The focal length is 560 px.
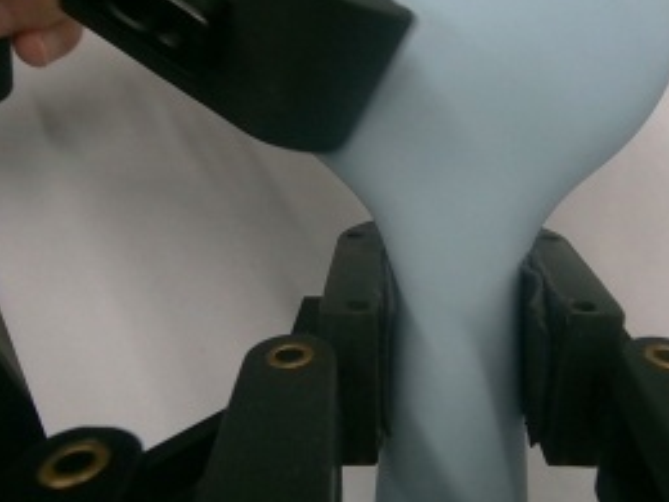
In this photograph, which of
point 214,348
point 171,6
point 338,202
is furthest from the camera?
point 338,202

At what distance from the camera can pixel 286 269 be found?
0.578 ft

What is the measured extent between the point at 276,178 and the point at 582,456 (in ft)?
0.46

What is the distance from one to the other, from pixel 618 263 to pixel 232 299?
0.394ft

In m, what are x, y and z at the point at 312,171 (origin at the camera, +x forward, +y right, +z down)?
(0.193, -0.007, -0.027)

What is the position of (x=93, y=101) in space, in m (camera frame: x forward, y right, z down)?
(0.216, -0.087, -0.055)

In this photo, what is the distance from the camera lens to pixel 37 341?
173mm

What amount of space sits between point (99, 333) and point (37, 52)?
81 mm

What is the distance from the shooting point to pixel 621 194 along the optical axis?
0.18m

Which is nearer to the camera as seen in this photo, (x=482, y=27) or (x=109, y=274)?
(x=482, y=27)

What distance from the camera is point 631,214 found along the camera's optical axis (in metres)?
0.17

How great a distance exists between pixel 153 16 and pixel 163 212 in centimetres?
12.6

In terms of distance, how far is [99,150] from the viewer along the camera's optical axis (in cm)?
20.5

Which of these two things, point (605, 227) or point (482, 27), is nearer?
point (482, 27)

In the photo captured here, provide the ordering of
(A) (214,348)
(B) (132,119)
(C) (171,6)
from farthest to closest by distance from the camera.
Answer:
(B) (132,119) → (A) (214,348) → (C) (171,6)

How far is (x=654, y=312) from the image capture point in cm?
15.8

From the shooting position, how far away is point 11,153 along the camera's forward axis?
0.21 meters

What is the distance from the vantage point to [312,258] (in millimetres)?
177

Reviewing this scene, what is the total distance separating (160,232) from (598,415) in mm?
149

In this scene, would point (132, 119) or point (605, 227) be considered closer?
point (605, 227)

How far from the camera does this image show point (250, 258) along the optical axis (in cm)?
17.9

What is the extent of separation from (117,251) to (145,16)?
4.95 inches

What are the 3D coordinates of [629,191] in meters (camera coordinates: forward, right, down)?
(0.179, 0.100, -0.020)
